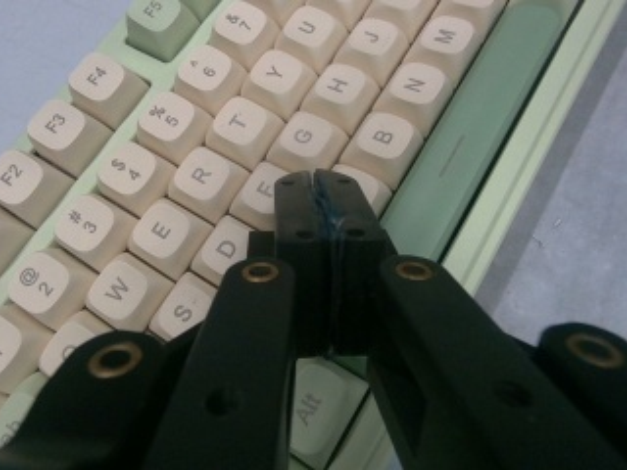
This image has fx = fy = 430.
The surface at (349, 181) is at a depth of 104 millimetres.
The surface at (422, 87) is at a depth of 119 millimetres.
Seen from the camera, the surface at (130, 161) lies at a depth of 115 millimetres.
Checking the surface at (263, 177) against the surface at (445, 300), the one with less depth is the surface at (445, 300).
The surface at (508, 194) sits 115 millimetres from the camera.
